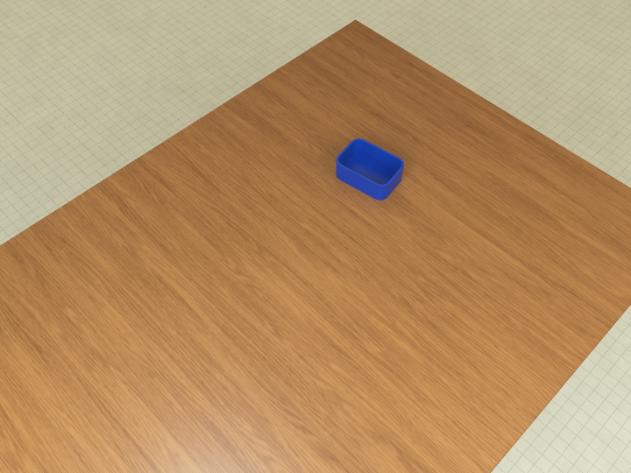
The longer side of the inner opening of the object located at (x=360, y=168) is 10.0 cm.
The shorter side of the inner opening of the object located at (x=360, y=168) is 6.8 cm.
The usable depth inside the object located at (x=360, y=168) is 3.5 cm.
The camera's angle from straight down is 35 degrees.
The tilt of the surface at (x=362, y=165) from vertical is 90 degrees.
